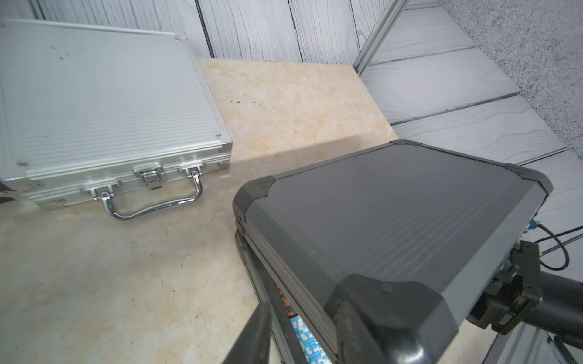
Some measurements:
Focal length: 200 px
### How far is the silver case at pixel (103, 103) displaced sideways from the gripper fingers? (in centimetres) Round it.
left 22 cm

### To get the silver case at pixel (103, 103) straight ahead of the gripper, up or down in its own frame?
up

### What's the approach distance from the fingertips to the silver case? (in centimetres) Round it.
18 cm

